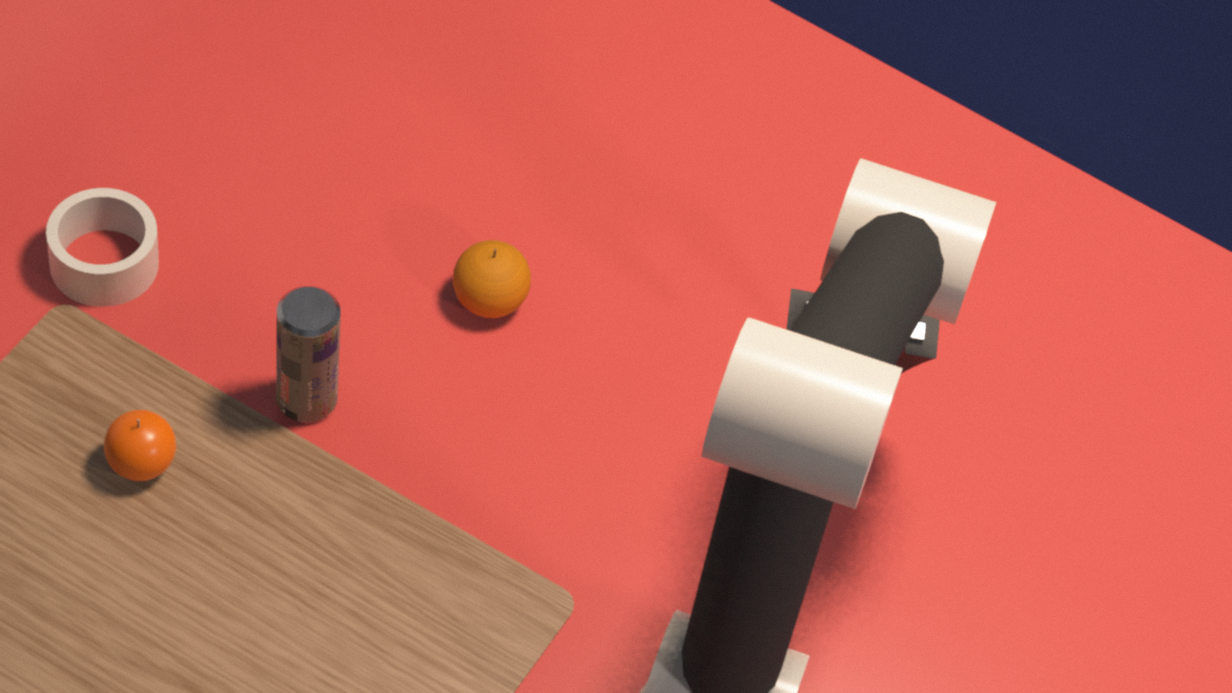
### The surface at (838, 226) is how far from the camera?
2.12 meters.

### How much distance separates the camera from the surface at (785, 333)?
1.88 meters.

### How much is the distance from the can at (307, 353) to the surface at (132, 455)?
0.17 meters.

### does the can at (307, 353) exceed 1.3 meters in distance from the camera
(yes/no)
Yes.

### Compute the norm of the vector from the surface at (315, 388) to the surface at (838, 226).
0.50 meters.

